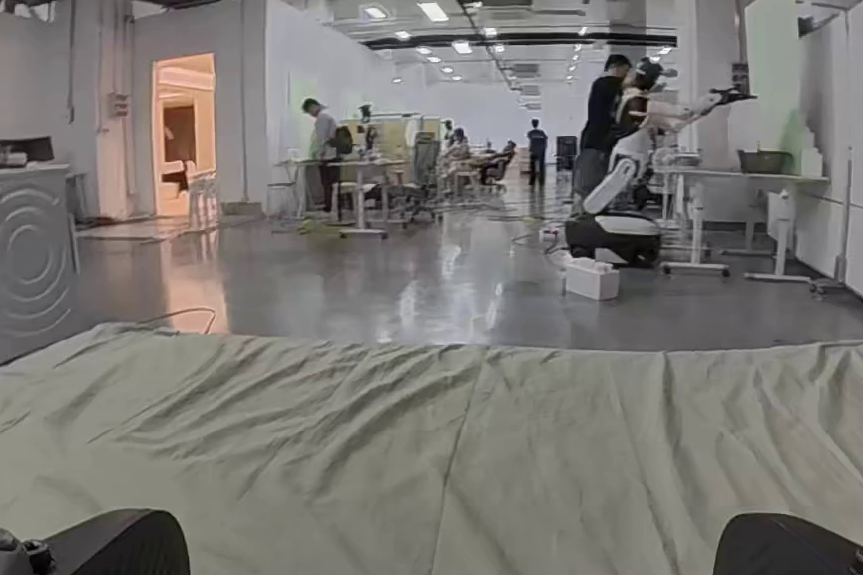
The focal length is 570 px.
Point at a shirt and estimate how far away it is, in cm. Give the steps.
Pixel: (604, 94)
Edge pixels: (595, 150), (607, 74)
Size in the image = √((607 - 595)² + (150 - 74)²) = 77 px
Actual size ≈ 59.3 cm
Distance from the camera = focal length × actual size / size in the image = 570 × 59.3 / 77 = 439.0 cm
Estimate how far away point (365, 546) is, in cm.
47.1
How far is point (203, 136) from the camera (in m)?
7.171
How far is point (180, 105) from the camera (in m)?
7.126
